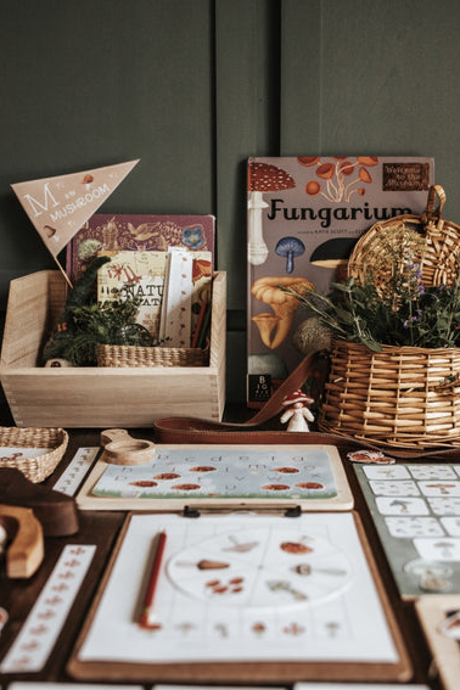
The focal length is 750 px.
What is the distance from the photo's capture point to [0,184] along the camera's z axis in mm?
1700

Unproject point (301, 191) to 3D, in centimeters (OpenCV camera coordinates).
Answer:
(15, -33, 163)

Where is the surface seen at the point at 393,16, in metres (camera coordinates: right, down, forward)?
(0.35, -0.70, 1.62)

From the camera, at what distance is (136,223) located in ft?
5.47

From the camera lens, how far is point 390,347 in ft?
4.02

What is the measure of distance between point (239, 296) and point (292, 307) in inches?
5.2

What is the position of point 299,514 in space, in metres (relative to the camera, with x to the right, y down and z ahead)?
(0.09, 0.22, 0.95)

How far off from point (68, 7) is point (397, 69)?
0.72m

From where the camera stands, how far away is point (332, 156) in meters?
1.64

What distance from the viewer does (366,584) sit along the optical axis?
762mm

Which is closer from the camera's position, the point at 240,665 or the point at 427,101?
the point at 240,665

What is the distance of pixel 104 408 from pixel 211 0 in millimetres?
915

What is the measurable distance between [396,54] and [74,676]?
1436 millimetres

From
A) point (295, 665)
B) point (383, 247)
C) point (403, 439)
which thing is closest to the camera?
point (295, 665)

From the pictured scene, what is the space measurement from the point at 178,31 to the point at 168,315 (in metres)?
0.62

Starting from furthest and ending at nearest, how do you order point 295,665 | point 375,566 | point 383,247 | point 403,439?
point 383,247 > point 403,439 > point 375,566 > point 295,665

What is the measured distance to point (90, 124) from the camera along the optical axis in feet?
5.50

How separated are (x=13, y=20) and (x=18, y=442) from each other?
947 mm

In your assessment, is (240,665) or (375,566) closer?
(240,665)

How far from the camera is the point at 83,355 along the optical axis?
1.50 m

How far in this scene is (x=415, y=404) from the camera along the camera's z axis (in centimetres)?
123

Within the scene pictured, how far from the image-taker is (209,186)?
1.68 metres

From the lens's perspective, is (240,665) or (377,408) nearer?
(240,665)
